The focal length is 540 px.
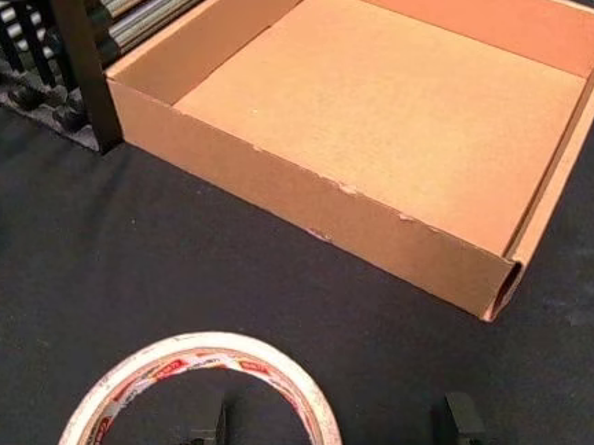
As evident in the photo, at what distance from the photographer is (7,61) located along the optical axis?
0.290 meters

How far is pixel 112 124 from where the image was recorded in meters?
0.268

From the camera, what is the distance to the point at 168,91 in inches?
11.44

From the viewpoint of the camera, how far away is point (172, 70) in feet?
0.944

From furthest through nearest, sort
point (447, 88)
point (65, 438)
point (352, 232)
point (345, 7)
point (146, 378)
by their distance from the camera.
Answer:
point (345, 7) → point (447, 88) → point (352, 232) → point (146, 378) → point (65, 438)

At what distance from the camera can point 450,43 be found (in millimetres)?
344

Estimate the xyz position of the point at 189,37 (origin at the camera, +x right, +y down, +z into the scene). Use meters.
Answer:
(-0.056, -0.096, 0.288)

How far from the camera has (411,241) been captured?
207mm

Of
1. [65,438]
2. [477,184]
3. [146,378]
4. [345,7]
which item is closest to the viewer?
[65,438]

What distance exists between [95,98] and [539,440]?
23.2 centimetres

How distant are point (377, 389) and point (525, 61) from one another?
0.240 m

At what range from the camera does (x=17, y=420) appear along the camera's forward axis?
18.8cm

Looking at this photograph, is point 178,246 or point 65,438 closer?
point 65,438

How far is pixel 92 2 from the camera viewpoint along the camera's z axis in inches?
9.25

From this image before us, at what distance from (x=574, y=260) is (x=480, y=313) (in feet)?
0.189

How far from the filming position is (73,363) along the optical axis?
0.202 m

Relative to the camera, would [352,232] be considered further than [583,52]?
No

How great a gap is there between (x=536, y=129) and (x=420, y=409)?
177 mm

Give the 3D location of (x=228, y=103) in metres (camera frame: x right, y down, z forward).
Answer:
(-0.037, -0.065, 0.301)

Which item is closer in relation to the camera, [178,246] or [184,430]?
[184,430]

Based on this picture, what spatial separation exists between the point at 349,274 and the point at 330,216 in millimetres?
26

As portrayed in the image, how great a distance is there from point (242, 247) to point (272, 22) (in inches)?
7.11

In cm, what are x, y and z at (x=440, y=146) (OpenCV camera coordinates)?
(7.5, -4.0, 28.1)
